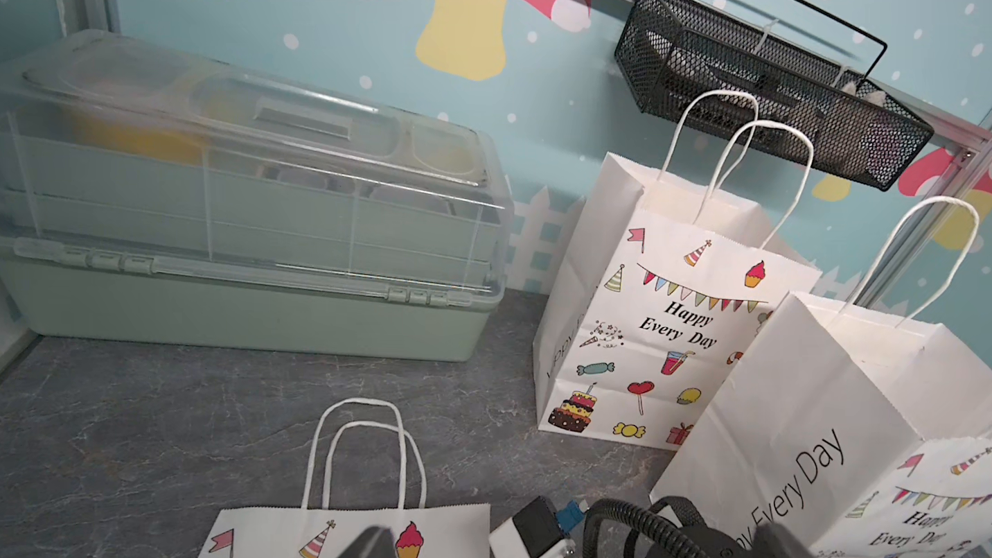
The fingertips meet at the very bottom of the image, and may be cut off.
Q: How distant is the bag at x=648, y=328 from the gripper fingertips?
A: 0.383 metres.
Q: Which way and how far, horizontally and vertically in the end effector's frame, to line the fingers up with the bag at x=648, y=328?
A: Right 0.085 metres, down 0.152 metres.
